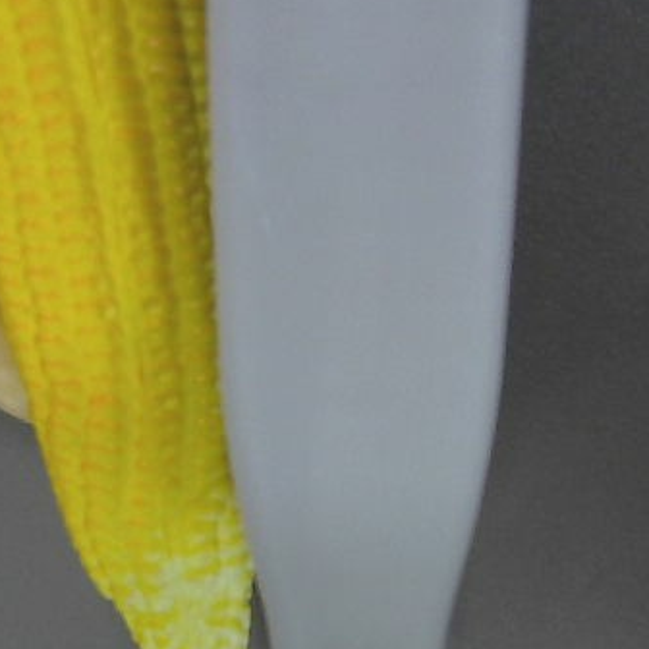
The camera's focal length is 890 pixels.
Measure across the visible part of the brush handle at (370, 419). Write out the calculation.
Physical size ~ 3.0 cm
Edge pixels: (228, 419), (493, 419)
Size in the image = 493 - 228 = 265 px
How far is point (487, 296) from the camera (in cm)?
9.6
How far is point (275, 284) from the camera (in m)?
0.094
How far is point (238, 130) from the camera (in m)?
0.091
